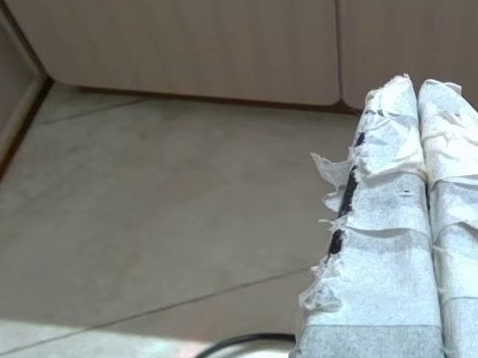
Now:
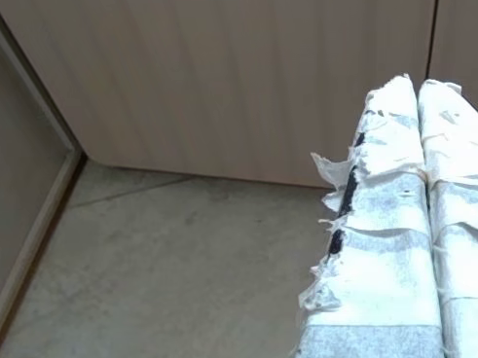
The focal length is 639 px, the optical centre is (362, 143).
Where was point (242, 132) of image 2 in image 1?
[185, 44]
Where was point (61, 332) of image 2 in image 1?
[24, 227]
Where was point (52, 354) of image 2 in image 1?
[15, 245]
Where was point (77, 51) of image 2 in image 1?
out of view
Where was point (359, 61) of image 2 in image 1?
out of view
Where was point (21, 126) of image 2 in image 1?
out of view
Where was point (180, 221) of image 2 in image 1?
[135, 136]
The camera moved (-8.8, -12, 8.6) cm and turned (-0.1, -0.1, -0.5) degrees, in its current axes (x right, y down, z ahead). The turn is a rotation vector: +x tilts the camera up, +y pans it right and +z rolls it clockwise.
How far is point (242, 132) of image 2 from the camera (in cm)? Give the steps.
Same point in image 1: (185, 44)
Lens distortion: small
Without the rotation = (185, 44) rotated by (0.1, 0.1, 0.5) degrees = (187, 41)
Shift in y = 41 - 132 = -91 px
Pixels from centre = 41 - 143 = -102 px
Depth = (focal length * move down - pixels from centre * move ahead) / shift = (639 * (-12) - (-102) * 8.6) / (-91) = (-7668 - (-877.2)) / (-91) = -6790.8 / (-91) = 74.6 cm
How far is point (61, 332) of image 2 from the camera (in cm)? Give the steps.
Same point in image 1: (24, 227)
Lens distortion: small
Without the rotation = (24, 227) rotated by (0.1, 0.1, 0.5) degrees = (25, 223)
Shift in y = 223 - 332 = -109 px
Pixels from centre = 223 - 143 = 80 px
Depth = (focal length * move down - pixels from centre * move ahead) / shift = (639 * (-12) - 80 * 8.6) / (-109) = (-7668 - 688) / (-109) = -8356 / (-109) = 76.7 cm
